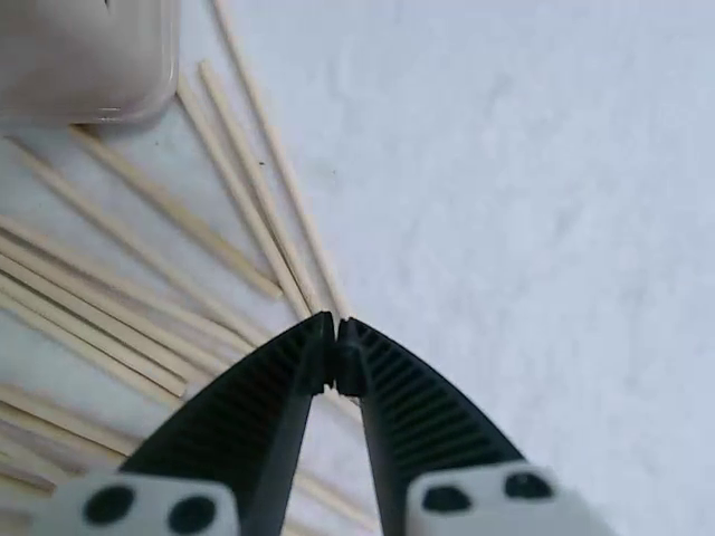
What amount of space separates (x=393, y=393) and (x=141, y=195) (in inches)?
5.45

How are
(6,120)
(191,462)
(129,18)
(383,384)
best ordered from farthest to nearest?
(6,120) > (129,18) > (383,384) > (191,462)

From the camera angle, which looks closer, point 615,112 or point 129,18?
point 129,18

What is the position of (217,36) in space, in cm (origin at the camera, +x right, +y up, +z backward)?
(-5.7, 8.8, -19.1)

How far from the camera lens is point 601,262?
19.6 cm

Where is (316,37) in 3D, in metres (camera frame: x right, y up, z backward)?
(-0.020, 0.088, -0.192)

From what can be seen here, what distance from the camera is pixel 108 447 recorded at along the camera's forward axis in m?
0.197

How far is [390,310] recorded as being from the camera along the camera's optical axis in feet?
0.645

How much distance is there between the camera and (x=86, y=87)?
153 millimetres

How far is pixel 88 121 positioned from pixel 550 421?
0.207 meters

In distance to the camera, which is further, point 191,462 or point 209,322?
point 209,322

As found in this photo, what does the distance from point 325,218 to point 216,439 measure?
11.7 cm

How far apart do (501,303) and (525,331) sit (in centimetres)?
1.5

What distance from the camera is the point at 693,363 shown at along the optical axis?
7.80 inches

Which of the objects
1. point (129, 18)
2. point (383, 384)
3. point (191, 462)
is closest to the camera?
point (191, 462)

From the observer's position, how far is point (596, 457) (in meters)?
0.200

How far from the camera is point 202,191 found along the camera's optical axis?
0.194m

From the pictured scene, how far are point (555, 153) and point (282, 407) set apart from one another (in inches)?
5.83

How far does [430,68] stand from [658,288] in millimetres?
123

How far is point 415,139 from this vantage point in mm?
194

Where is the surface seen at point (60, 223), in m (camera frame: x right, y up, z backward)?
(-0.118, 0.017, -0.194)

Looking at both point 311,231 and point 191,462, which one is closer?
point 191,462

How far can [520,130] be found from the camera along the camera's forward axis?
0.635 feet
